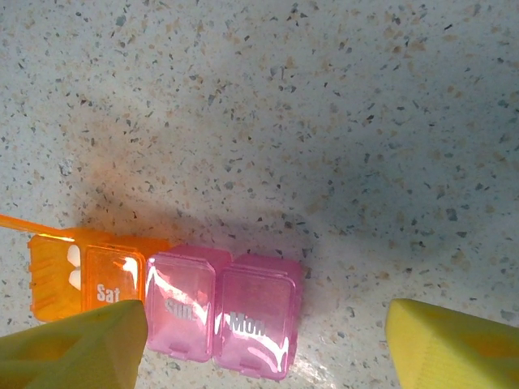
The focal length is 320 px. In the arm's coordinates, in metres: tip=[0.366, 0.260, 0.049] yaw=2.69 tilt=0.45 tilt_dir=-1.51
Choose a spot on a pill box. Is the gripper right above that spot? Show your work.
Pill box: pixel (182, 275)
Where the gripper would land: (275, 297)
Error right in the image ≈ -0.034 m
Error up in the image ≈ 0.004 m
Image right, in the arm's axes = (cos(yaw), sin(yaw)) = (cos(2.69), sin(2.69)) = (-0.900, 0.436)
Image up, in the arm's axes = (-sin(yaw), cos(yaw)) = (-0.436, -0.900)
Move = error right × image right + error up × image up = -0.034 × (-0.900, 0.436) + 0.004 × (-0.436, -0.900) = (0.029, -0.018) m
Goal = tip + move = (0.366, 0.260) + (0.029, -0.018) = (0.395, 0.242) m
Distance to move = √(0.029² + (-0.018)²) = 0.034 m
Lined up (within 0.02 m)? 0.034 ≥ 0.02, so no
